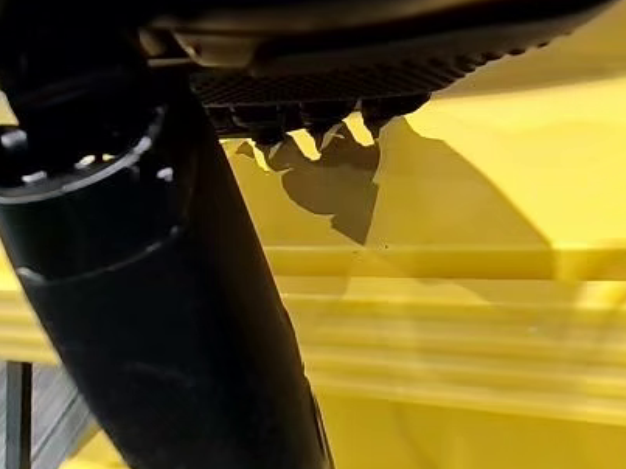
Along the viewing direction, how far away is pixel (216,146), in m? That's 0.064 meters.
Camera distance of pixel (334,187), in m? The camera is 0.162 meters from pixel (334,187).
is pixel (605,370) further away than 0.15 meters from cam No.
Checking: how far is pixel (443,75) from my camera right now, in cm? About 6.8 centimeters.
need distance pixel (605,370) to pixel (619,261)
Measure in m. approx 0.027 meters
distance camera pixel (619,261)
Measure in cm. Pixel (619,261) sits about 11.6 centimeters away.
